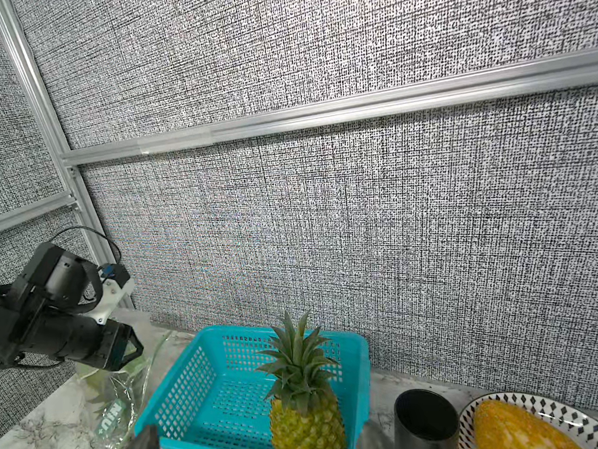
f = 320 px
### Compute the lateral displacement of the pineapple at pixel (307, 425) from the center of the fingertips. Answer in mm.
Probably 61 mm to the right.

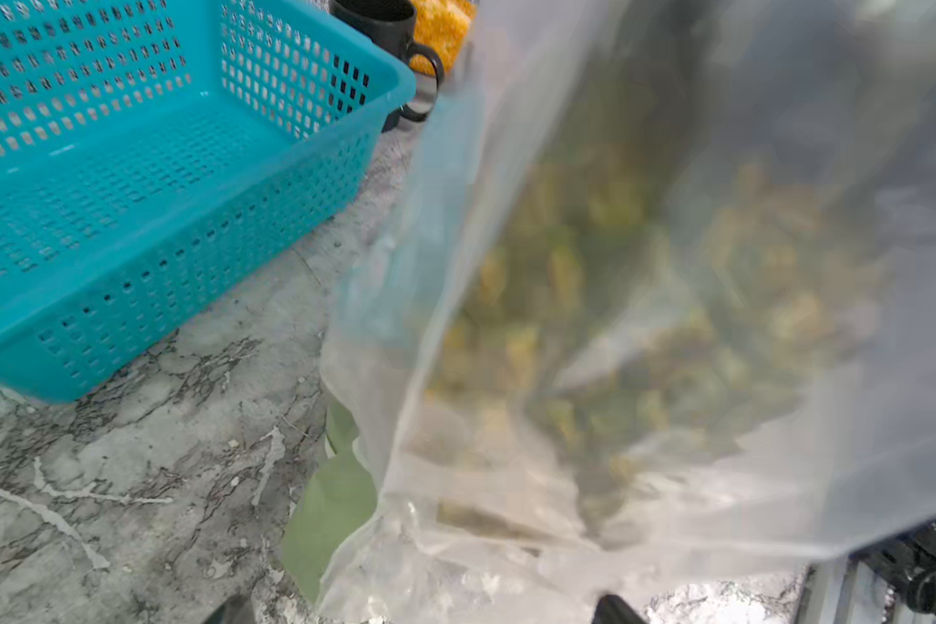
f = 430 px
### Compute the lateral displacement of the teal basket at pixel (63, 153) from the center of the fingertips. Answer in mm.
Probably 290 mm to the left.

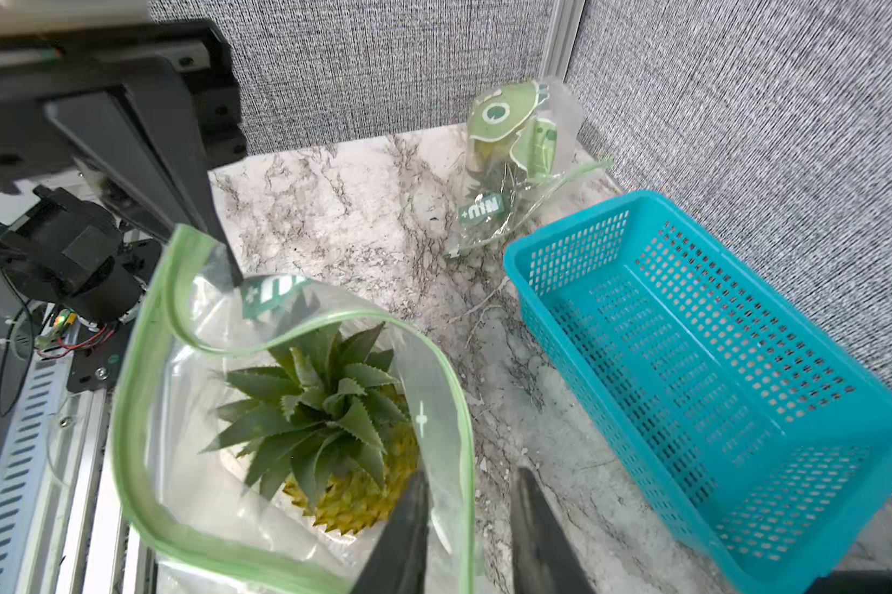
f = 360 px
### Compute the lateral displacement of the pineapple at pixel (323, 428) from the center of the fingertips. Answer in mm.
Probably 85 mm to the left.

